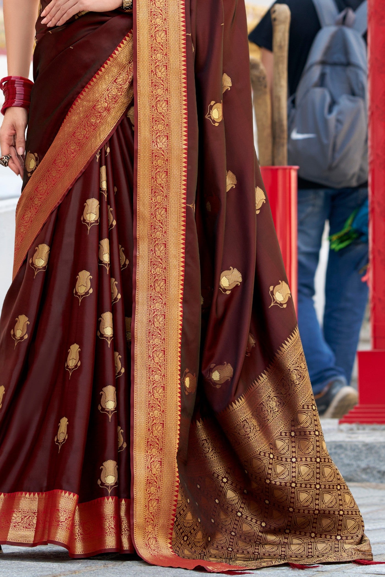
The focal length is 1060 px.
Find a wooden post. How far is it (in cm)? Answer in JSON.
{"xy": [280, 82], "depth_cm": 289.6}
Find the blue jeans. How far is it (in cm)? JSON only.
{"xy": [339, 285], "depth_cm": 318.8}
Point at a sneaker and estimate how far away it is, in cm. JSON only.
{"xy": [336, 399], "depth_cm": 307.4}
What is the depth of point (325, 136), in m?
3.062
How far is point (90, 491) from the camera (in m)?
1.466
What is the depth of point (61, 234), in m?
1.497
